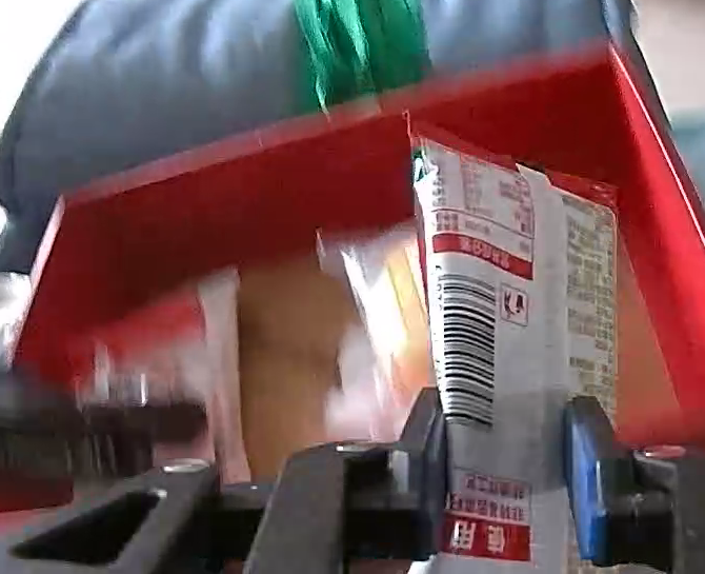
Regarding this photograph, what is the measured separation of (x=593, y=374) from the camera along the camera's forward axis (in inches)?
5.44

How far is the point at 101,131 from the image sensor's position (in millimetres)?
392

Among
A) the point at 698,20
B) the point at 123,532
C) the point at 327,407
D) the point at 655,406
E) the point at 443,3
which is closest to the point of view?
the point at 123,532

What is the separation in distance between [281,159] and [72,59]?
0.522 ft

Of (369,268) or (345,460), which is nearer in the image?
(345,460)

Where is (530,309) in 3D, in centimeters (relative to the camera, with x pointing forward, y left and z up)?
(13.8, -3.2, -0.4)

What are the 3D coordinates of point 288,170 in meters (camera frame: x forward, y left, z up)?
(0.362, 0.030, 0.053)

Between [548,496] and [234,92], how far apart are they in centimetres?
31.3

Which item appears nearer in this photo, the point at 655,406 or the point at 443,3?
the point at 655,406

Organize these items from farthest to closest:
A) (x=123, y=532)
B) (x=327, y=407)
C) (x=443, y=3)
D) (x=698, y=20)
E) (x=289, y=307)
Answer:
(x=698, y=20), (x=443, y=3), (x=289, y=307), (x=327, y=407), (x=123, y=532)

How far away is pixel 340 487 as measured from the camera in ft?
0.298

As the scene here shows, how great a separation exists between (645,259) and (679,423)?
0.122m

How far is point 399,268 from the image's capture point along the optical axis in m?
0.282

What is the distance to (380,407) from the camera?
12.05 inches

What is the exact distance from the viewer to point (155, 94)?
0.399m

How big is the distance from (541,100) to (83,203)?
0.742 ft

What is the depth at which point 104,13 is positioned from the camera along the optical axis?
46.0 cm

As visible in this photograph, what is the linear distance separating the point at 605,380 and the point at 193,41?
0.355 m

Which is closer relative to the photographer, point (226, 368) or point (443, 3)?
point (226, 368)

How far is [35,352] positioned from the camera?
33.0cm

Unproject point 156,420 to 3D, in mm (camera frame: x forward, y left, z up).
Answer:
(211, 55, -37)

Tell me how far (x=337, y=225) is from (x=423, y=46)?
0.351 ft

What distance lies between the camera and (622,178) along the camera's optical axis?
33.1 centimetres
